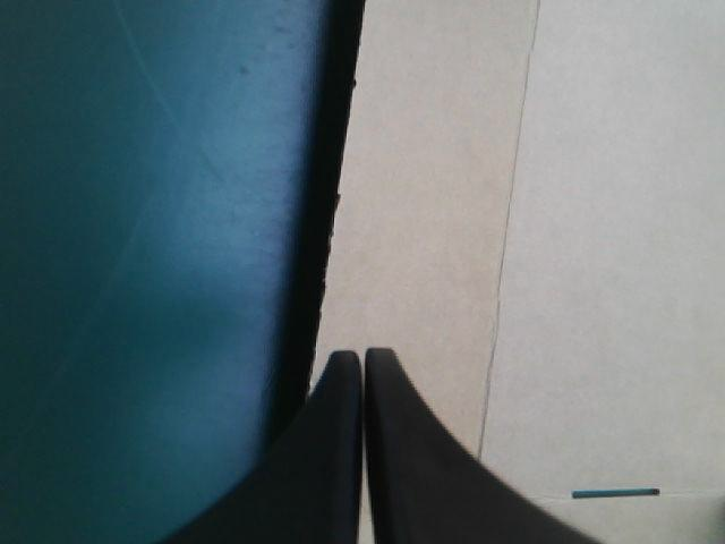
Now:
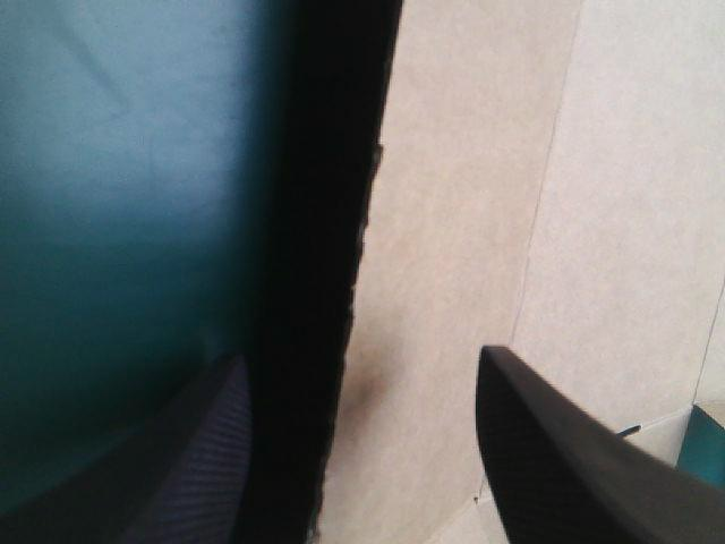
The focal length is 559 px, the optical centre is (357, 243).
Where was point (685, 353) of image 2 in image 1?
[708, 427]
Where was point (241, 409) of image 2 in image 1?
on the gripper
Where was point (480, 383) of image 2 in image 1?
on the gripper
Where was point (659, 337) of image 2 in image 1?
[667, 402]
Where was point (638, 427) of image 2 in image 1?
[656, 491]
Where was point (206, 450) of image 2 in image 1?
on the gripper
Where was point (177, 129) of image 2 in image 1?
[243, 193]
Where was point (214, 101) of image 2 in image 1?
[264, 179]
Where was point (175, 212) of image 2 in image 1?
[238, 236]
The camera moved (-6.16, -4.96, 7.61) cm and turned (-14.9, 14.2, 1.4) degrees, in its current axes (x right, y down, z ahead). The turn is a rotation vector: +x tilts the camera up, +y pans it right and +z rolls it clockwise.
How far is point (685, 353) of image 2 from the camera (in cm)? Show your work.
In image 1: (708, 427)
Lens distortion: small
With the camera's turn undone = (708, 427) rotated by (14.9, -14.2, -1.4) degrees = (529, 258)
Parallax in x = 529 - 685 = -156 px
Pixels from centre = 529 - 357 = 172 px
Depth = (focal length · move right - pixels from centre · move ahead) / parallax = (559 · (-6.16) - 172 · 7.61) / (-156) = (-3443.44 - 1308.92) / (-156) = -4752.36 / (-156) = 30.5 cm
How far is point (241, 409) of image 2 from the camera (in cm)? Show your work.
In image 1: it moves with the camera, so can't triangulate
Estimated depth ≈ 10.9 cm
